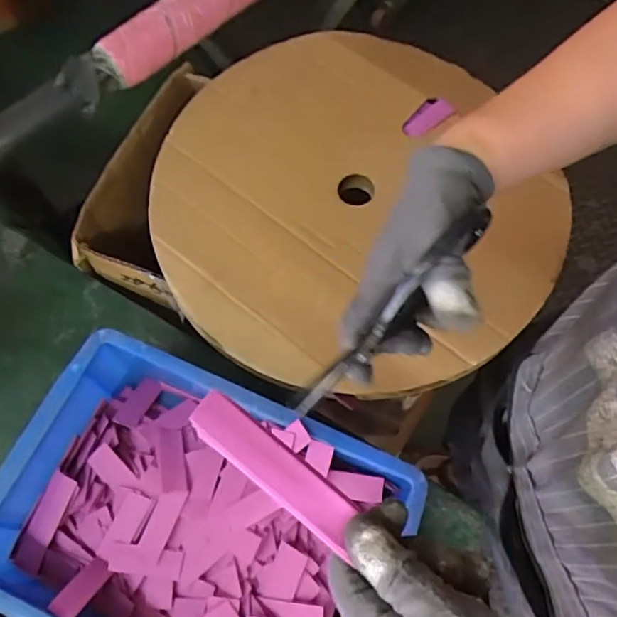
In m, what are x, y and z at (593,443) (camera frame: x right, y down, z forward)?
(0.161, 0.076, 0.318)

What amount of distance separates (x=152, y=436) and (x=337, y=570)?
24.0 cm

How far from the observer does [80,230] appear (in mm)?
568

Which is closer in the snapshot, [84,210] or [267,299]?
[267,299]

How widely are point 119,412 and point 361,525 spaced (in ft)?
0.976

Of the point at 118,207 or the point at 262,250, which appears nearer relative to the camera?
the point at 262,250

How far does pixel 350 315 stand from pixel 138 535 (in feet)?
0.803

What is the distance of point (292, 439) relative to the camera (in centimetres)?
43.0

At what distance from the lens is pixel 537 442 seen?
420 mm

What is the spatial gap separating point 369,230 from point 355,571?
0.330 m

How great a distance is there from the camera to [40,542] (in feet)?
1.456

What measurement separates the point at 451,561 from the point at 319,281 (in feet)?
0.904

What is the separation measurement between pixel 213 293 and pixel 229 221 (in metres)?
0.072

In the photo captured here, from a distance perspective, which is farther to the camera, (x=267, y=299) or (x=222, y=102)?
(x=222, y=102)

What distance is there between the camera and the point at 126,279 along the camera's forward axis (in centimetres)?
56.8

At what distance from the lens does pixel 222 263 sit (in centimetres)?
50.9

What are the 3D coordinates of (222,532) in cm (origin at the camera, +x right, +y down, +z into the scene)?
(-6.5, 16.9, 42.5)

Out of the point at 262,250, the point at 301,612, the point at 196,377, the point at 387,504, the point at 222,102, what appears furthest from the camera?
the point at 222,102

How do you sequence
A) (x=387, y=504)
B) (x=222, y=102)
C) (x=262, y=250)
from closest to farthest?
(x=387, y=504) < (x=262, y=250) < (x=222, y=102)

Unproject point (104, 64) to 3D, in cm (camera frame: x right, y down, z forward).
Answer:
(-17.5, -21.0, 48.2)

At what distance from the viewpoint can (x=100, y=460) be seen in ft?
1.500

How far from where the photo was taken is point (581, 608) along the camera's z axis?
0.359 m

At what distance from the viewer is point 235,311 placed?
49.3 cm
